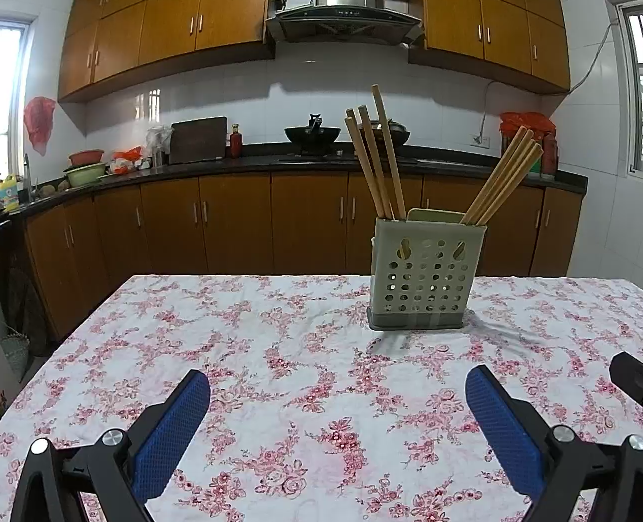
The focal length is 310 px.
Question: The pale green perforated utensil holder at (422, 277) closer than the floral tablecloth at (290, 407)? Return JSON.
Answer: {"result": false}

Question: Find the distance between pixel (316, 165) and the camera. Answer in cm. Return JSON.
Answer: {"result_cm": 144.5}

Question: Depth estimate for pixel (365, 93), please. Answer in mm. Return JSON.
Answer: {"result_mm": 1805}

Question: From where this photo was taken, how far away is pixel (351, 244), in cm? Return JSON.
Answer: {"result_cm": 158.3}

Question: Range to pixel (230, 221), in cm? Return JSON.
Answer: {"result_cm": 153.3}

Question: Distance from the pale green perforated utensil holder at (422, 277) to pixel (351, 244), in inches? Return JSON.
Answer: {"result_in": 48.5}

